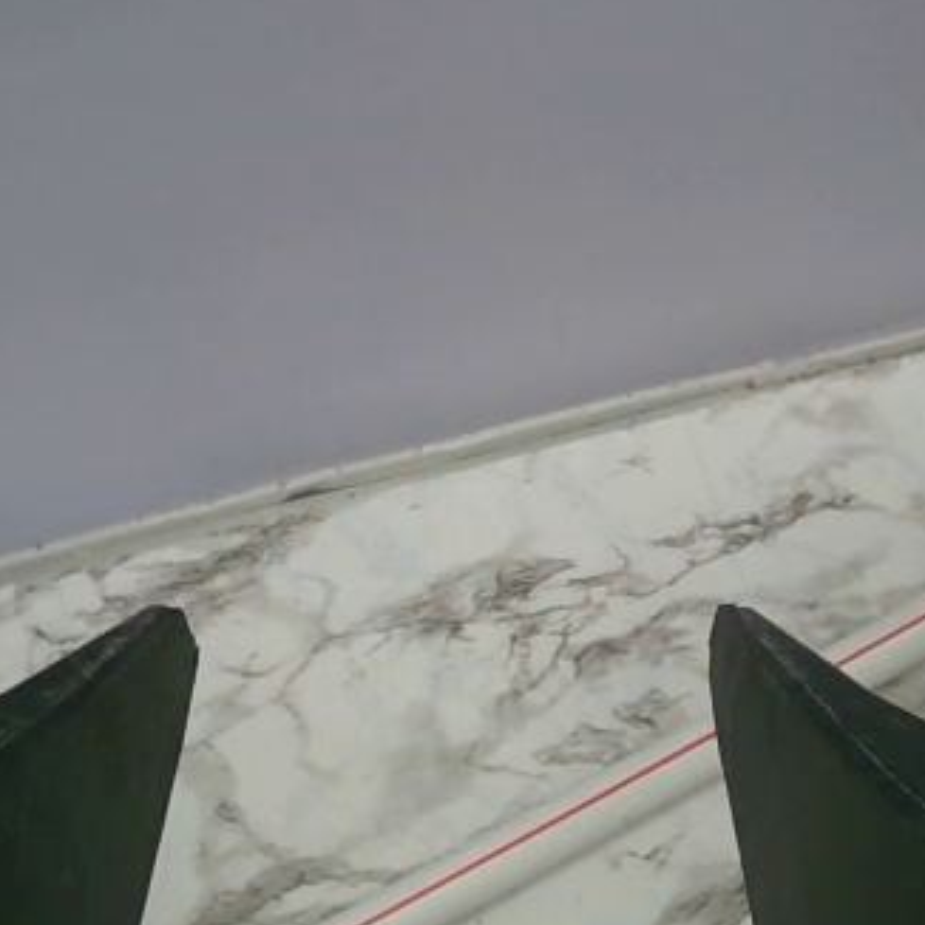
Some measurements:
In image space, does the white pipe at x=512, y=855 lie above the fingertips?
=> No.
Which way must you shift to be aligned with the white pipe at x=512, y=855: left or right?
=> Right.
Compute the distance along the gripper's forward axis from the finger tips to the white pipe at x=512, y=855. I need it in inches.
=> 4.1in.
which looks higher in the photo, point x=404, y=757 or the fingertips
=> The fingertips.
